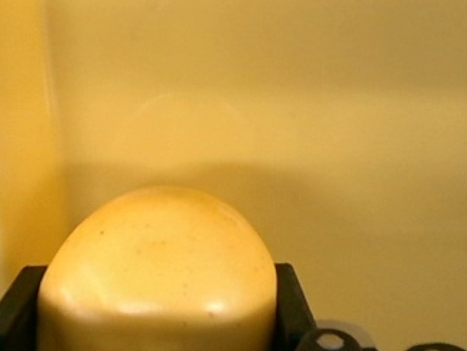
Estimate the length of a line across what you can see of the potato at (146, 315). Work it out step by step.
Real size ≈ 5.6 cm
Edges: (38, 315), (276, 315)
Apparent size = 276 − 38 = 238 px
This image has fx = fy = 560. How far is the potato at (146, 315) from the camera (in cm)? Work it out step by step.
Depth = focal length × real size ÷ apparent size = 560 × 5.6 ÷ 238 = 13.2 cm
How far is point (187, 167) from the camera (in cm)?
17.2
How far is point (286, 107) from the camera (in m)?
0.166
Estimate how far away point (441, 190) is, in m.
0.173
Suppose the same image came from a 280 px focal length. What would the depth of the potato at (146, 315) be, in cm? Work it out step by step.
Depth = focal length × real size ÷ apparent size = 280 × 5.6 ÷ 238 = 6.6 cm
